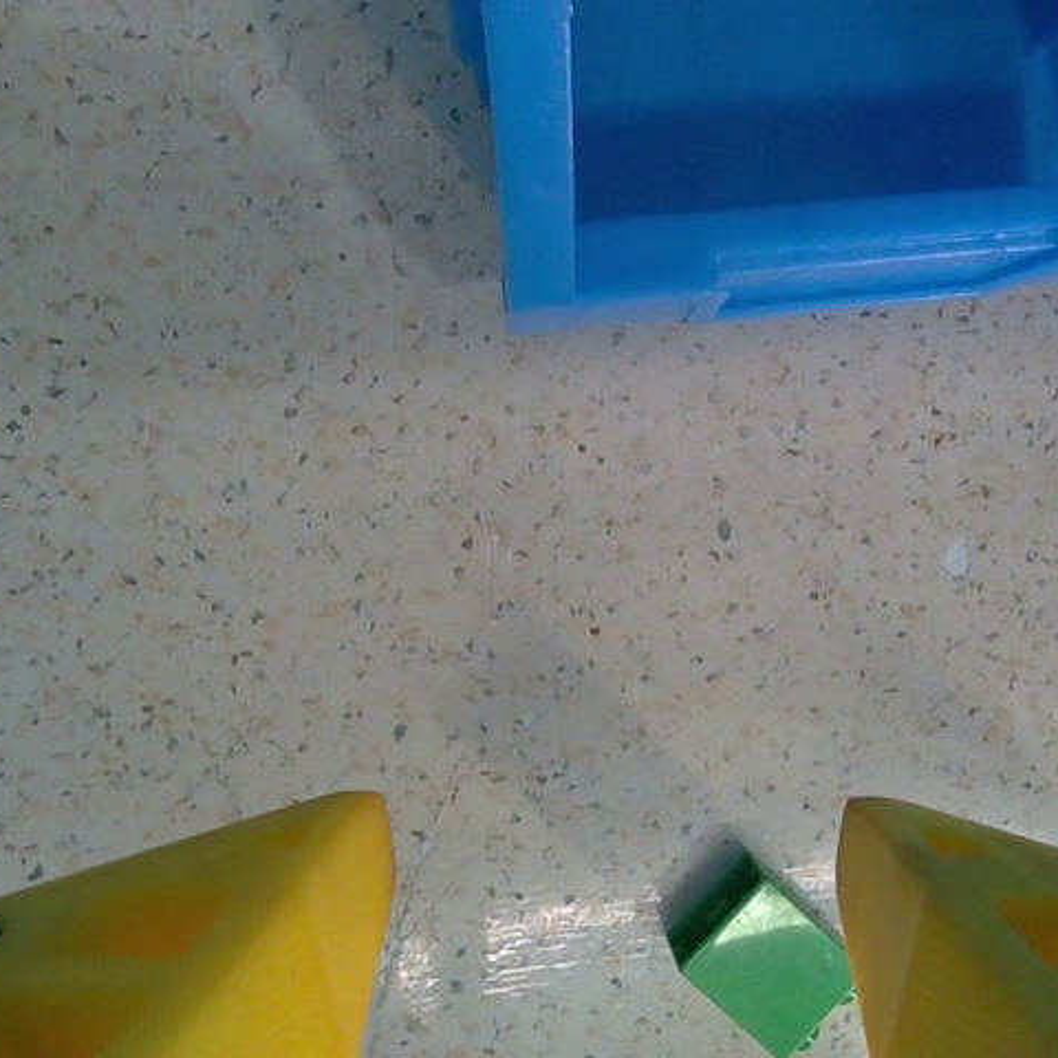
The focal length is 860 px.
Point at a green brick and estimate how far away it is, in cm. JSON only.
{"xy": [763, 964], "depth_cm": 21.1}
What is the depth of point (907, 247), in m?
0.16
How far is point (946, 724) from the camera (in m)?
0.23
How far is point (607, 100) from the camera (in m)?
0.21
